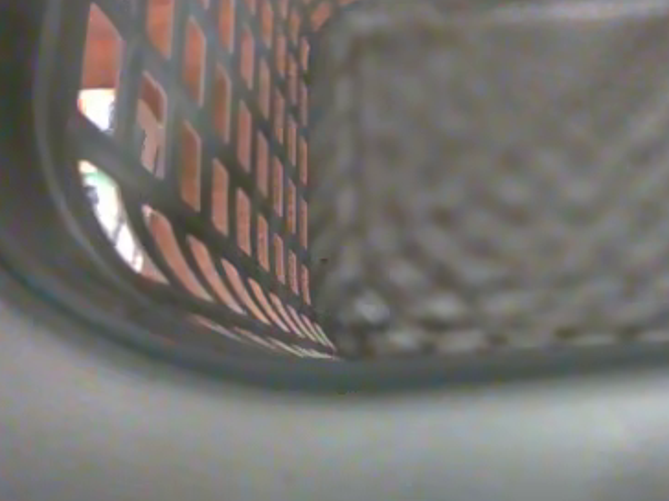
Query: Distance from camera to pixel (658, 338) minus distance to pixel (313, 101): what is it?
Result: My estimate is -49 millimeters.
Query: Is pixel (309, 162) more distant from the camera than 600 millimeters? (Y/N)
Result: N
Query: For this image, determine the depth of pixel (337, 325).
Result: About 306 millimeters from the camera.
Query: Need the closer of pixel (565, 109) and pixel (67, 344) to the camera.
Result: Pixel (67, 344) is nearer.
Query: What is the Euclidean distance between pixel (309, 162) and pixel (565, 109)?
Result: That's roughly 152 millimeters.
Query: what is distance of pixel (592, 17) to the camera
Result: Its depth is about 349 millimeters.
